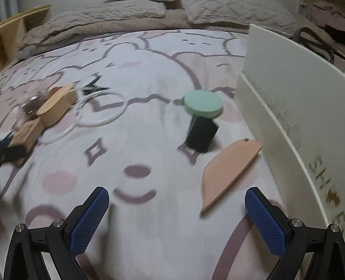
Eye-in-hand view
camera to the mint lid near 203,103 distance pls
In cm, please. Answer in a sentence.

The estimated depth of the mint lid near 203,103 from the camera is 19.2 centimeters.

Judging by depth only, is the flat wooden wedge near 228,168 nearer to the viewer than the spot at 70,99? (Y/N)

Y

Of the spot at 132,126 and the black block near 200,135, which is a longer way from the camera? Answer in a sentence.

Checking the spot at 132,126 against the black block near 200,135, the farther from the camera turns out to be the spot at 132,126.

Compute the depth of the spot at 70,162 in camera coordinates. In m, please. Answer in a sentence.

The camera sees the spot at 70,162 at a depth of 0.146 meters.

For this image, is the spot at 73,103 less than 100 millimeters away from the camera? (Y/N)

N

